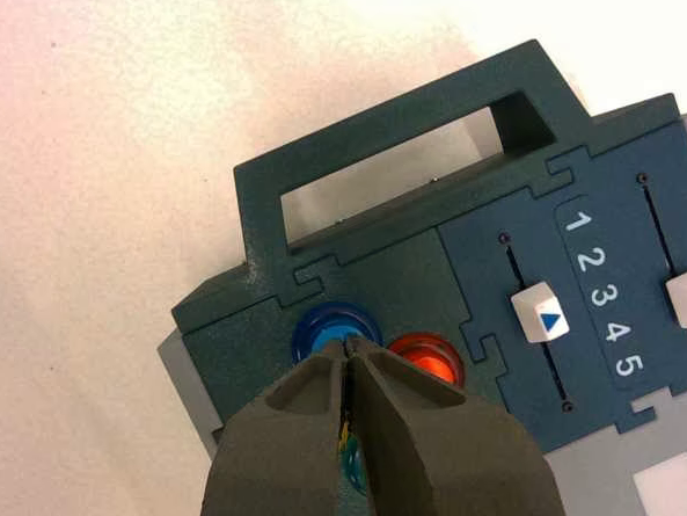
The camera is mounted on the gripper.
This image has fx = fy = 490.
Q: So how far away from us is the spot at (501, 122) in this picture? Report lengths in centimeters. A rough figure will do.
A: about 21 cm
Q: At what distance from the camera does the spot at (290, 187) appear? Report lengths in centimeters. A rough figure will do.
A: about 17 cm
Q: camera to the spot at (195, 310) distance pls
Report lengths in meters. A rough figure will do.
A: about 0.17 m
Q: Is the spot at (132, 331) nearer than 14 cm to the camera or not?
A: no
